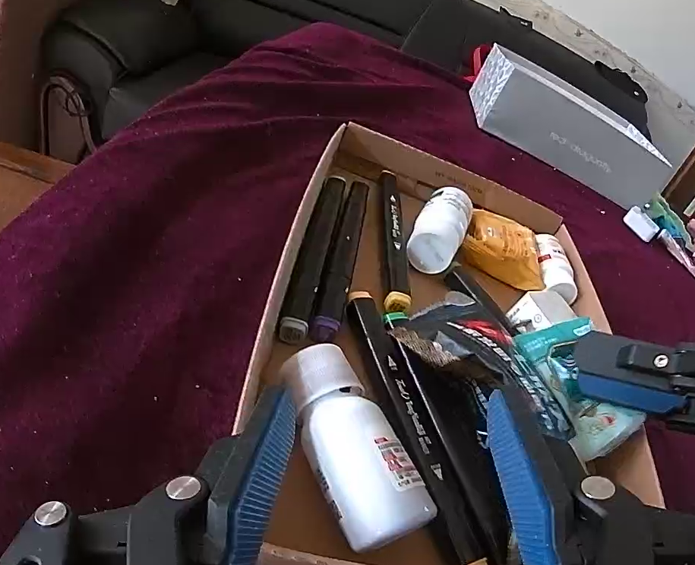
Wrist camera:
<question>Please report the distance between the lens and the grey box seen at x=567, y=130. In cm, please.</question>
<answer>~53.5 cm</answer>
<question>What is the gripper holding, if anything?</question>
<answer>The gripper is not holding anything.</answer>
<question>Tell me how far into the scene the cardboard tray seen at x=270, y=314 sits, measured from the camera. In cm, please.</question>
<answer>~18.1 cm</answer>
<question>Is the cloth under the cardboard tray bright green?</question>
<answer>No, the cloth is dark purple or maroon.</answer>
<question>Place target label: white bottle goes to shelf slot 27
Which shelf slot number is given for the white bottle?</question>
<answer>Slot 27</answer>
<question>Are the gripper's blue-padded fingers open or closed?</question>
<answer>The gripper's fingers are open.</answer>
